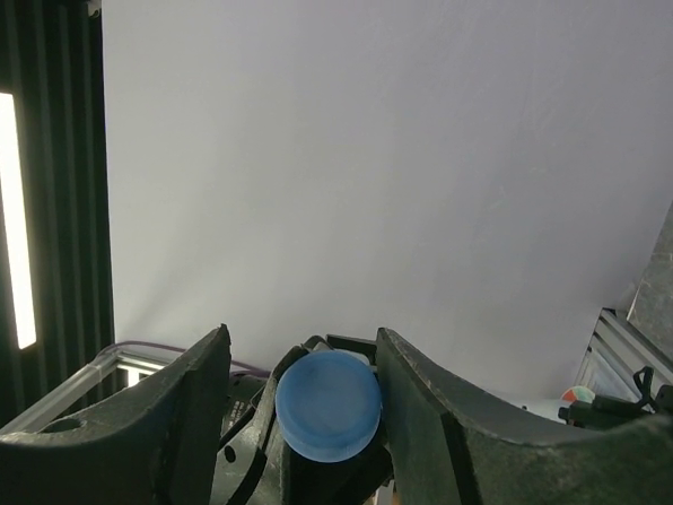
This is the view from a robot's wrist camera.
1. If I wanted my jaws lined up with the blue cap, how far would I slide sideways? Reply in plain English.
About 0.7 centimeters to the right, I think.
